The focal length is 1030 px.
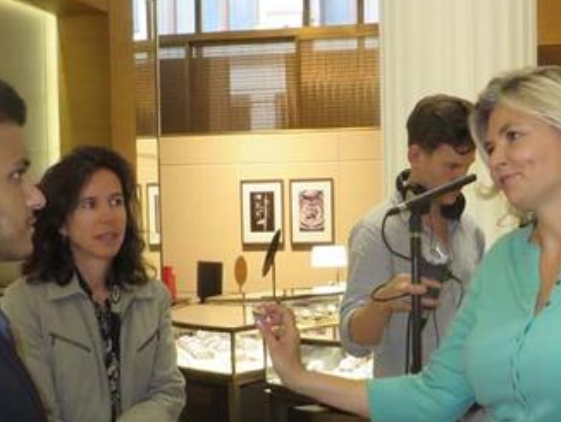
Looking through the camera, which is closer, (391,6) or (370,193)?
(391,6)

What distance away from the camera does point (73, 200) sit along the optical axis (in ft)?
7.97

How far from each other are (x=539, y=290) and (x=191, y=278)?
10533mm

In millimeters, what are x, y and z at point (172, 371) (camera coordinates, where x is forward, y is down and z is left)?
(2575, 404, 270)

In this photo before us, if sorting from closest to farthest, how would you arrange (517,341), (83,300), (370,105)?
(517,341) < (83,300) < (370,105)

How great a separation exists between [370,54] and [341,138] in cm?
103

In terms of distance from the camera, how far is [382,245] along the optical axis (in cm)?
291

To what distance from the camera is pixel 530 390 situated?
173 cm

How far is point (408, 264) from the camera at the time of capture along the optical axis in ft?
9.62

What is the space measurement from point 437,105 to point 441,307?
0.60 metres

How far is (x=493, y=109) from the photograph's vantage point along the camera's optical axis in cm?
201

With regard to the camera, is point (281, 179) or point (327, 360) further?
point (281, 179)

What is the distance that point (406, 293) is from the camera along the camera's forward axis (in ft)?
7.36

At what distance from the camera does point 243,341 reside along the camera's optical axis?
4.83m

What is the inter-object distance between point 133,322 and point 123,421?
0.24m

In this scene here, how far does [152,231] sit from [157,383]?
25.7ft

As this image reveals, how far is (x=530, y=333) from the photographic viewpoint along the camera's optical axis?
1.77 metres

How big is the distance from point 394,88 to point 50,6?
16.3ft

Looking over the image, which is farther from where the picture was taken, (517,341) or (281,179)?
(281,179)

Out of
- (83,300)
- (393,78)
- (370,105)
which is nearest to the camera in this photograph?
(83,300)

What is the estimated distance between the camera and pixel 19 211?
4.61 feet

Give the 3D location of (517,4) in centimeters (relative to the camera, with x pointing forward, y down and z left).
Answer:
(391, -78, -90)

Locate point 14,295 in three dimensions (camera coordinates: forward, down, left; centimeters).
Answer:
(240, 20, 62)
